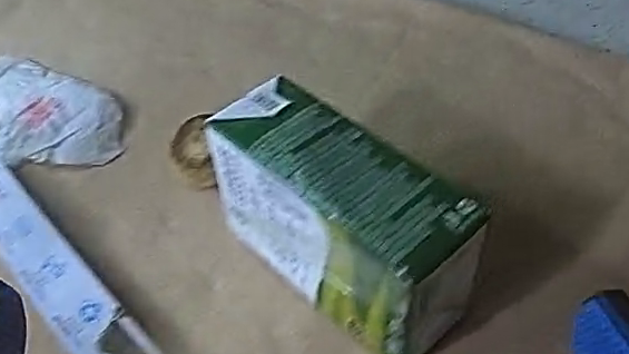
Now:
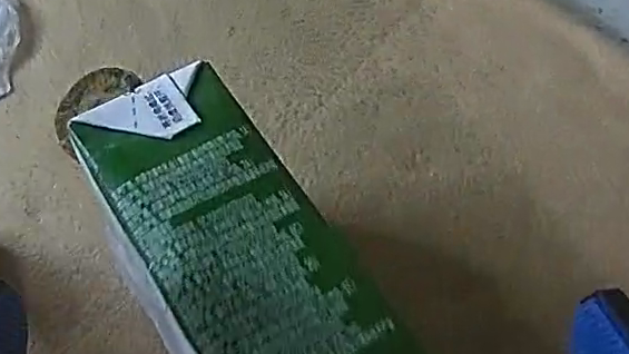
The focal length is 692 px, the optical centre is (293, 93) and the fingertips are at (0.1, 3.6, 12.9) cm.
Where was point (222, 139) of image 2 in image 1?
[307, 109]
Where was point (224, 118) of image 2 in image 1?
[305, 99]
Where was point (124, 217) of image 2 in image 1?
[258, 159]
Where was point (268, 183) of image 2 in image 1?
[342, 125]
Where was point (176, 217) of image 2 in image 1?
[294, 152]
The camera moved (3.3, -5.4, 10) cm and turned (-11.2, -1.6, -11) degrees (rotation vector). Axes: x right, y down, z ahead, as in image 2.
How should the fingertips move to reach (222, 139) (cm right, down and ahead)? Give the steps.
Same point in image 1: (307, 109)
Lens distortion: small
Without the rotation = (307, 109) rotated by (11.2, 1.6, 11) degrees = (336, -22)
Parallax in y = -22 - 139 = -161 px
Pixels from centre = -22 - 93 = -115 px
Depth = (focal length × move down - pixels from centre × move ahead) / parallax = (692 × (-5.4) - (-115) × 10) / (-161) = (-3736.8 - (-1150)) / (-161) = -2586.8 / (-161) = 16.1 cm
Right of the camera = (x - centre x) × depth / focal length = (222 - 293) × 16.1 / 692 = -1.7 cm
Down from the camera = (y - centre y) × depth / focal length = (139 - 93) × 16.1 / 692 = 1.1 cm
From the fingertips = (right, down, depth) - fingertips = (-1.7, 1.1, 16.1) - (0.1, 3.6, 12.9) = (-1.8, -2.5, 3.2) cm
Is that point where the fingertips would close? no
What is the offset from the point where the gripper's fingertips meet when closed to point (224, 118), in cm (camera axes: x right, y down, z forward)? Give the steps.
Same point in image 1: (305, 99)
Lens distortion: small
Without the rotation = (305, 99) rotated by (11.2, 1.6, 11) degrees = (336, -33)
Parallax in y = -33 - 118 = -151 px
Pixels from centre = -33 - 93 = -126 px
Depth = (focal length × move down - pixels from centre × move ahead) / parallax = (692 × (-5.4) - (-126) × 10) / (-151) = (-3736.8 - (-1260)) / (-151) = -2476.8 / (-151) = 16.4 cm
Right of the camera = (x - centre x) × depth / focal length = (224 - 293) × 16.4 / 692 = -1.6 cm
Down from the camera = (y - centre y) × depth / focal length = (118 - 93) × 16.4 / 692 = 0.6 cm
From the fingertips = (right, down, depth) - fingertips = (-1.6, 0.6, 16.4) - (0.1, 3.6, 12.9) = (-1.7, -3.0, 3.5) cm
Is that point where the fingertips would close? no
